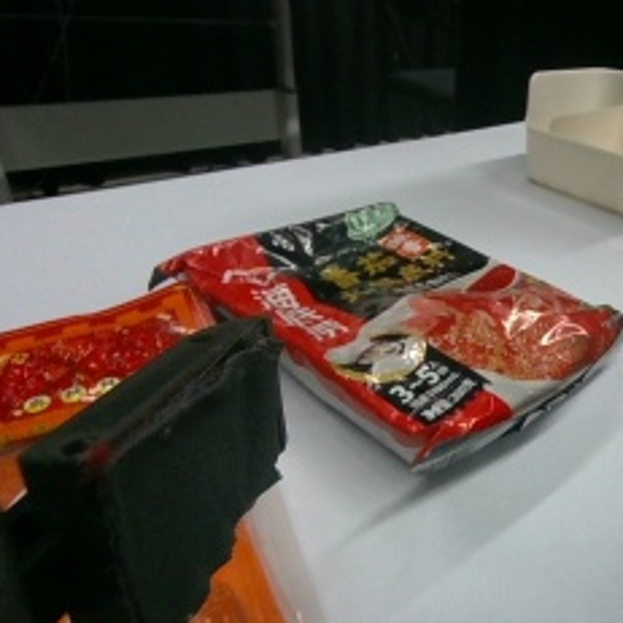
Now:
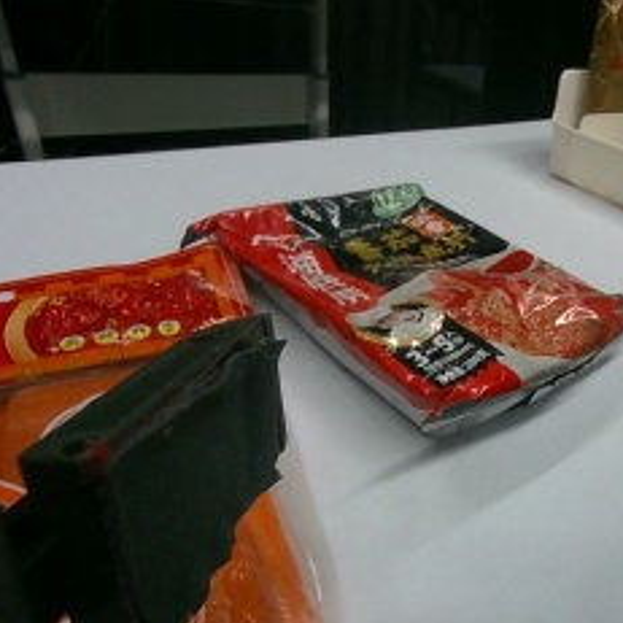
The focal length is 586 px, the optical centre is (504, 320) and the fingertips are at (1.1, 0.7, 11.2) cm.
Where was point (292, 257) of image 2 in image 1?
[266, 292]
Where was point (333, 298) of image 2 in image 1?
[311, 334]
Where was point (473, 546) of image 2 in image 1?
[472, 588]
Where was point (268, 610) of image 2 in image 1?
out of view
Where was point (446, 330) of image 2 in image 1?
[429, 360]
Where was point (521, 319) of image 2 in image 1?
[507, 341]
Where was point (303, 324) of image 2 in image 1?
[281, 362]
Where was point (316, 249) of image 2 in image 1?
[291, 281]
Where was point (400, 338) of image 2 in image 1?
[382, 374]
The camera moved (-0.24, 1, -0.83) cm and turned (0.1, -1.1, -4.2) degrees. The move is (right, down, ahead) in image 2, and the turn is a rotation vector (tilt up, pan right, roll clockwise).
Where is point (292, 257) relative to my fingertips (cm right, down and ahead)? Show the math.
Same point in image 1: (266, 292)
Lens distortion: small
Corrected for the turn = (266, 292) rotated by (-0.1, 1.1, 4.2) degrees = (282, 276)
Shift in y = 276 − 257 = 19 px
Pixels from centre = 276 − 320 = -44 px
Depth = (focal length × move down − pixels from centre × move ahead) / shift = (586 × 1 − (-44) × (-0.83)) / 19 = (586 − 36.52) / 19 = 549.48 / 19 = 28.9 cm
Right of the camera = (x − centre x) × depth / focal length = (292 − 504) × 28.9 / 586 = -10.5 cm
Down from the camera = (y − centre y) × depth / focal length = (257 − 320) × 28.9 / 586 = -3.1 cm
From the fingertips = (right, down, depth) − fingertips = (-10.5, -3.1, 28.9) − (1.1, 0.7, 11.2) = (-11.6, -3.8, 17.7) cm
Is that point where the fingertips would close? no
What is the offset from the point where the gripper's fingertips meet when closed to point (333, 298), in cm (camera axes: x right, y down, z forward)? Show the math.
Same point in image 1: (311, 334)
Lens distortion: small
Corrected for the turn = (311, 334) rotated by (-0.1, 1.1, 4.2) degrees = (323, 321)
Shift in y = 321 − 298 = 23 px
Pixels from centre = 321 − 320 = 1 px
Depth = (focal length × move down − pixels from centre × move ahead) / shift = (586 × 1 − 1 × (-0.83)) / 23 = (586 − (-0.83)) / 23 = 586.83 / 23 = 25.5 cm
Right of the camera = (x − centre x) × depth / focal length = (333 − 504) × 25.5 / 586 = -7.4 cm
Down from the camera = (y − centre y) × depth / focal length = (298 − 320) × 25.5 / 586 = -1.0 cm
From the fingertips = (right, down, depth) − fingertips = (-7.4, -1.0, 25.5) − (1.1, 0.7, 11.2) = (-8.5, -1.7, 14.3) cm
Is that point where the fingertips would close? no
